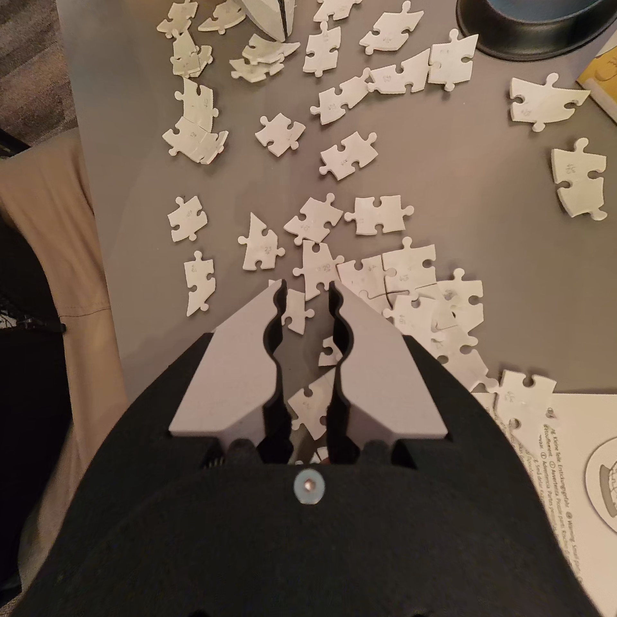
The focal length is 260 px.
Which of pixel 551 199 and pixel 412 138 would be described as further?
pixel 412 138

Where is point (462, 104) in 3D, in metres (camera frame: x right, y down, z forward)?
(0.098, -0.130, 0.164)

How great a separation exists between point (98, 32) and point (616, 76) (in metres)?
0.404

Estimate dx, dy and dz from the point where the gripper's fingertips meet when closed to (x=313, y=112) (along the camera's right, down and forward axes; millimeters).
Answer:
(3, -123, 30)

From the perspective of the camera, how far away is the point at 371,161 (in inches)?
6.77

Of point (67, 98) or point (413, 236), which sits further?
point (67, 98)

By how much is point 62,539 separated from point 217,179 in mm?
209

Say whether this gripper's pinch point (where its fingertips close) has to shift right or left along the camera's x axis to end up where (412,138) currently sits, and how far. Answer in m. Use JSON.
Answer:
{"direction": "right", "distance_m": 0.067}

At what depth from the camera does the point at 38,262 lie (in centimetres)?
23.8

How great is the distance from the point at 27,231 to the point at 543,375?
420 mm

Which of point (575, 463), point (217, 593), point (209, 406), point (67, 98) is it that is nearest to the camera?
point (217, 593)

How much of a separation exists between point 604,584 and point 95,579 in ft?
0.684

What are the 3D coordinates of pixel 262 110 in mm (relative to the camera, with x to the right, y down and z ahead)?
(-35, -151, 197)

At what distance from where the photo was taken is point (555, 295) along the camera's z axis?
14.1 cm

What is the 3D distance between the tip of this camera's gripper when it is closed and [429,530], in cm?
12.2

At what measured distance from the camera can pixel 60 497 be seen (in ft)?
0.675

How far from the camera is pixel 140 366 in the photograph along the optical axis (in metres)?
0.194

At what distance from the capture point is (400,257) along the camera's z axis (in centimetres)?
16.0

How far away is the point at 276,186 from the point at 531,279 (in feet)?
0.556

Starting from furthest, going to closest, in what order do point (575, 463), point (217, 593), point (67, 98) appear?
point (67, 98)
point (575, 463)
point (217, 593)

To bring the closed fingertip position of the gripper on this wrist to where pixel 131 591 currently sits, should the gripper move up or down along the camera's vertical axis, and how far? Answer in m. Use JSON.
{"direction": "down", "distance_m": 0.056}

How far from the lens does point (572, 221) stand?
0.143 metres

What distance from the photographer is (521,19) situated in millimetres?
150

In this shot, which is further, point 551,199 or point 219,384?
point 551,199

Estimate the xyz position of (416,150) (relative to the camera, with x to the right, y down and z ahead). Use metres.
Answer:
(0.070, -0.102, 0.167)

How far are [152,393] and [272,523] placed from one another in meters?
0.048

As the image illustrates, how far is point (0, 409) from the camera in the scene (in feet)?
0.586
